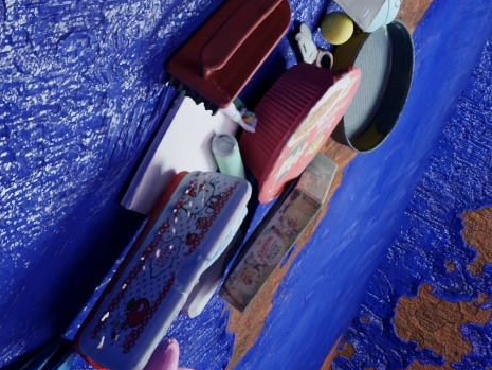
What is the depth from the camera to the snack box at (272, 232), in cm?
126.1
